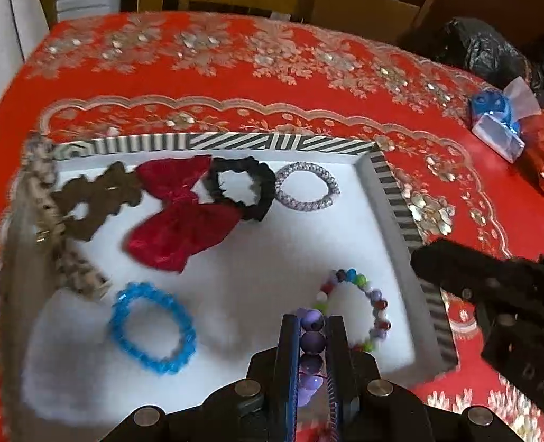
- the point at (192, 314) depth value (cm): 22
- the point at (53, 328) depth (cm): 19
- the point at (280, 182) camera distance (cm): 29
- the point at (489, 152) depth (from camera) (cm): 45
- more distant of the point at (283, 206) / the point at (254, 321): point at (283, 206)
- the point at (519, 406) depth from viewpoint (cm): 23
